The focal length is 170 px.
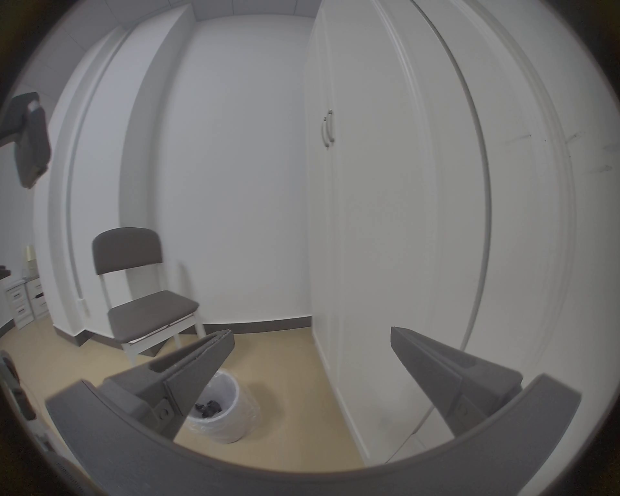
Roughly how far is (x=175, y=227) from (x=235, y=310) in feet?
2.23

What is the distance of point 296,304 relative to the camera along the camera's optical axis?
3.754 feet

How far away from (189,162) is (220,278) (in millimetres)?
785

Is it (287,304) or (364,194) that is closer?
(364,194)

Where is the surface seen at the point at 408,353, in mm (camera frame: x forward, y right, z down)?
(70, 51, 54)

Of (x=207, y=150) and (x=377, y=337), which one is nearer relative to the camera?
(x=377, y=337)

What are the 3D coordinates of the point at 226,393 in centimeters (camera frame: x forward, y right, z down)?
(46.4, -31.6, 54.4)

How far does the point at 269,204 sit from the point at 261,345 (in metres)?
0.91

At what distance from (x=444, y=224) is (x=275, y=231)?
3.169 ft

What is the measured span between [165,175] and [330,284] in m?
1.21

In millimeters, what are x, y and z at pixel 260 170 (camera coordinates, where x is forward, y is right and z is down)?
(965, -309, -484)

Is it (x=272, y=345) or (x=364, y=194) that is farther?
(x=272, y=345)

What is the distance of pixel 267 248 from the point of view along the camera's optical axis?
1.05 metres

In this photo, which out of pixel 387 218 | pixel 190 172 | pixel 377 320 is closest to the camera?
pixel 387 218

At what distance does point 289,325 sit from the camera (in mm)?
1150

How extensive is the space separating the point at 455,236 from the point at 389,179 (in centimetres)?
13.7

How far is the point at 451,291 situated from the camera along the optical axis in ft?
0.48

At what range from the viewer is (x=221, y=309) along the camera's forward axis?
1.04 meters

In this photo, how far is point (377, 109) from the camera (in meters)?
0.22

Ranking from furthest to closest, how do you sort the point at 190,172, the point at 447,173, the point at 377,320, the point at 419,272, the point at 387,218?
the point at 190,172
the point at 377,320
the point at 387,218
the point at 419,272
the point at 447,173

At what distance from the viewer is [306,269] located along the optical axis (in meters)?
1.12

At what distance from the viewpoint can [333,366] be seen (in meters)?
0.57

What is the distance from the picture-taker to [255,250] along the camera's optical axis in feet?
3.39
